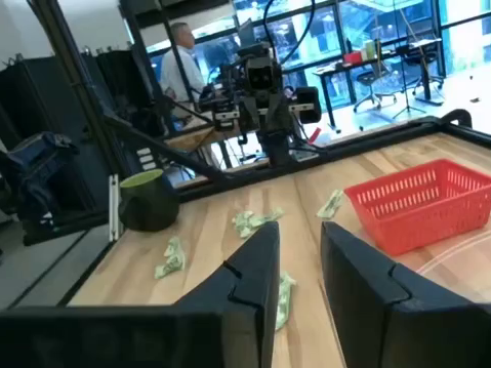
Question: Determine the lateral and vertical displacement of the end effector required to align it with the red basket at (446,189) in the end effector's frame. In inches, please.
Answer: It's 8.9 inches to the right and 4.5 inches down.

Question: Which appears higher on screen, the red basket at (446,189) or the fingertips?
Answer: The red basket at (446,189) is higher in the frame.

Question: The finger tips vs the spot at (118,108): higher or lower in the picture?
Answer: In the picture, the finger tips appear lower than the spot at (118,108).

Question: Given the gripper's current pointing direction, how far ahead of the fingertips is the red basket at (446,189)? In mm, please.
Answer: 332 millimeters ahead.

